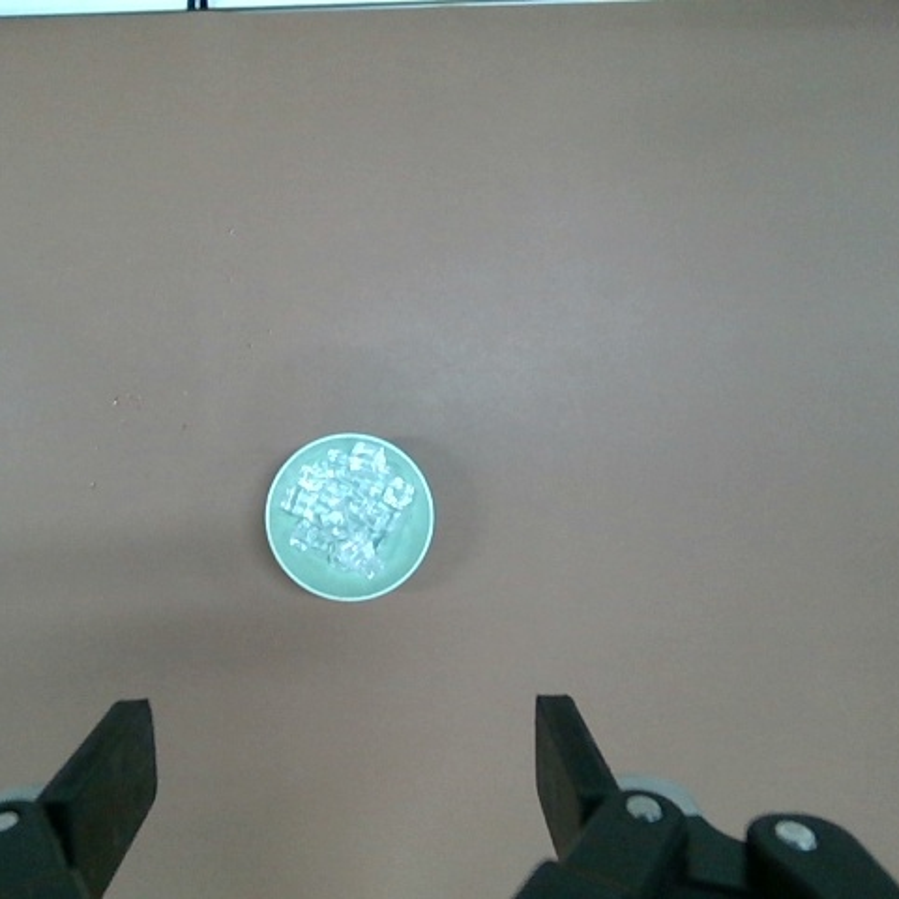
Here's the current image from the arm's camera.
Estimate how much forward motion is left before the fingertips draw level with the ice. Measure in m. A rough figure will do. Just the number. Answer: 0.44
